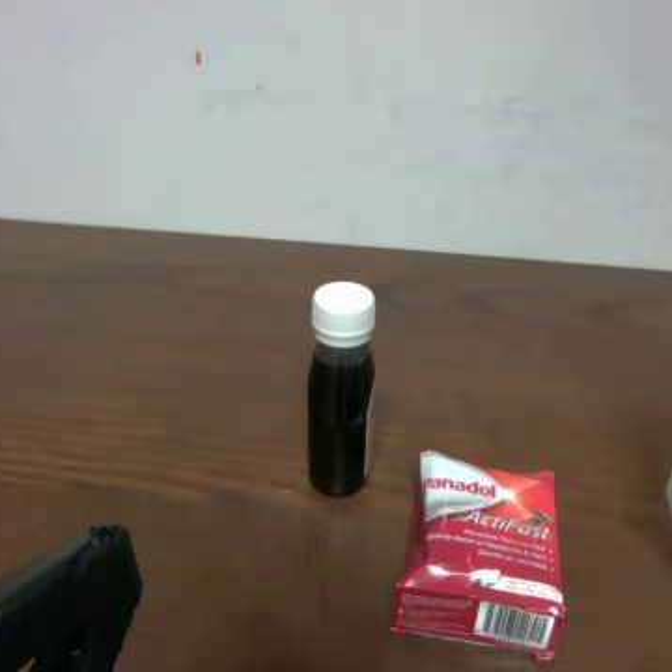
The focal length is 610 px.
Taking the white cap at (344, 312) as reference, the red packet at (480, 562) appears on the right side in the photo.
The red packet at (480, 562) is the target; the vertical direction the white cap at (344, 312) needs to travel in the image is down.
